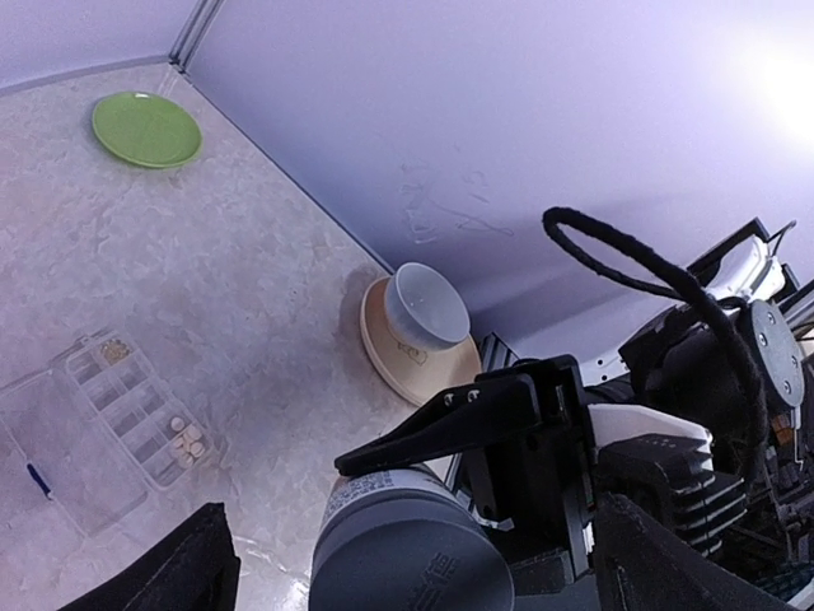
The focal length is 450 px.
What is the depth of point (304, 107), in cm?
64.8
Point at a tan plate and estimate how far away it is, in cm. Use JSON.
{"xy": [416, 374], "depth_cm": 55.4}
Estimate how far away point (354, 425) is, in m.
0.451
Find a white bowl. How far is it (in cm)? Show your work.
Position in the image: (427, 317)
Endpoints: (392, 278), (457, 343)
Size in the image = sqrt((457 - 392)^2 + (343 - 278)^2) = 92 px
True size: about 10.8 cm
Depth = focal length * true size / size in the image = 450 * 10.8 / 92 = 52.8 cm
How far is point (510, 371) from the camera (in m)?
0.181
